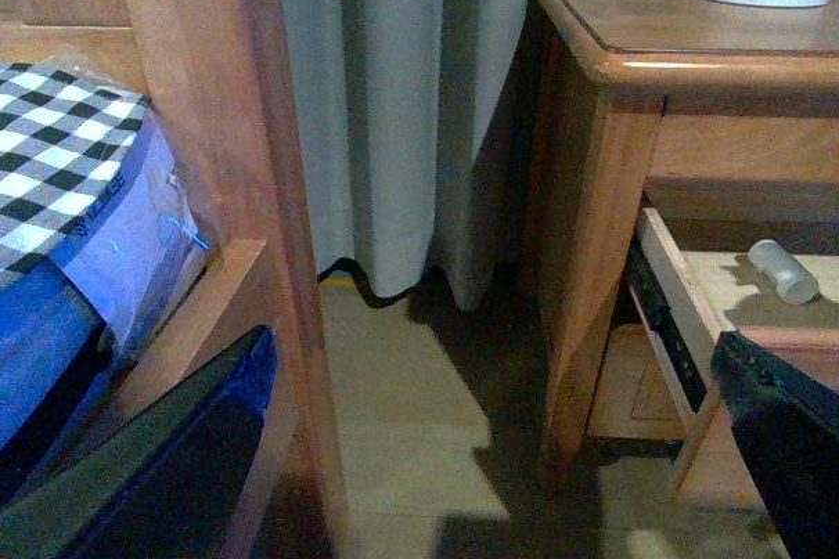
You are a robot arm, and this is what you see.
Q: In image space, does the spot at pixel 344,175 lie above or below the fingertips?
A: The spot at pixel 344,175 appears above the fingertips in the photo.
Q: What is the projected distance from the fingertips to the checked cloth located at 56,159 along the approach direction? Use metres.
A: Roughly 0.146 metres ahead of the tips.
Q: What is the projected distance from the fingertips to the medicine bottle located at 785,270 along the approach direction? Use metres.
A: Roughly 0.247 metres ahead of the tips.
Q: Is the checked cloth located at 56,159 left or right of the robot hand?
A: That's left.
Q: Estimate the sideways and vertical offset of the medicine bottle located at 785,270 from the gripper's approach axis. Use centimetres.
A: To center the medicine bottle located at 785,270 on the tool axis, the gripper moves 23.5 centimetres to the right and 14.7 centimetres down.
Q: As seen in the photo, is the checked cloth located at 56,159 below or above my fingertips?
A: The checked cloth located at 56,159 appears above the fingertips in the photo.
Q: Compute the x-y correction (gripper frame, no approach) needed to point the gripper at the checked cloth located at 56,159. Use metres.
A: To center the checked cloth located at 56,159 on the tool axis, the gripper moves 0.177 metres to the left and 0.022 metres down.
